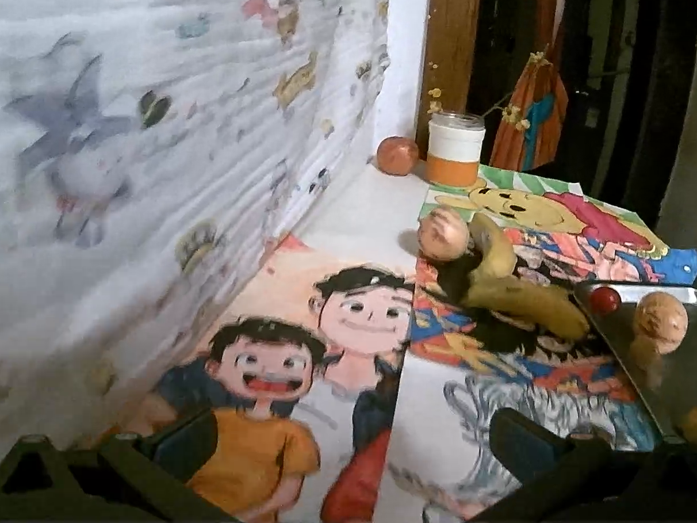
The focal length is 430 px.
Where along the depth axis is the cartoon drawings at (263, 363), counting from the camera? about 0.267 m
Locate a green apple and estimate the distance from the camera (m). The camera can't see the green apple from here.
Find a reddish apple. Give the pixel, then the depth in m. (398, 155), 0.614 m
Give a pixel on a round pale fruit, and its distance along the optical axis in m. (443, 236), 0.383 m
